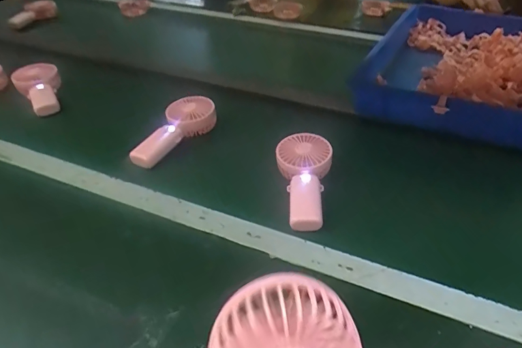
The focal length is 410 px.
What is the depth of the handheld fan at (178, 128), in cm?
73.9
